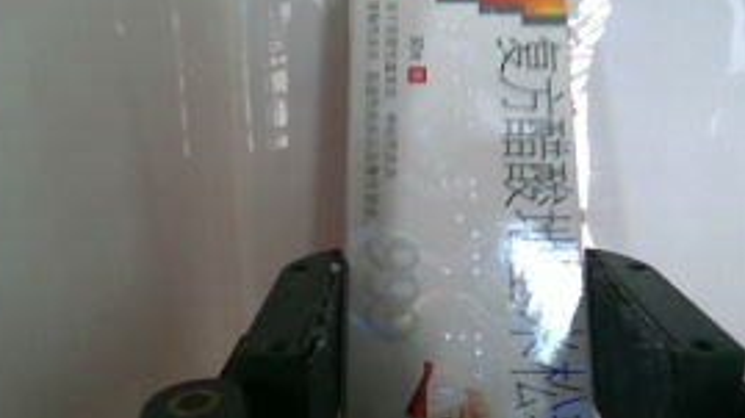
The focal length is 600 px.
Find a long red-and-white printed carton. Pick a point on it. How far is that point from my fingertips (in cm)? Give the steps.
Where the fingertips would meet: at (458, 308), depth ≈ 11.2 cm
Long red-and-white printed carton: at (463, 275), depth ≈ 9.5 cm
Forward = object depth - fingertip depth = 9.5 - 11.2 = -1.7 cm
Right of the fingertips ≈ -0.1 cm
Down from the fingertips ≈ -0.6 cm
Total distance = sqrt(forward^2 + right^2 + down^2) = sqrt((-1.7)^2 + (-0.1)^2 + (-0.6)^2) = 1.8 cm
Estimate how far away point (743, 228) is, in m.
0.147
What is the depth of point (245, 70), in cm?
14.4
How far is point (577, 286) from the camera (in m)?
0.095
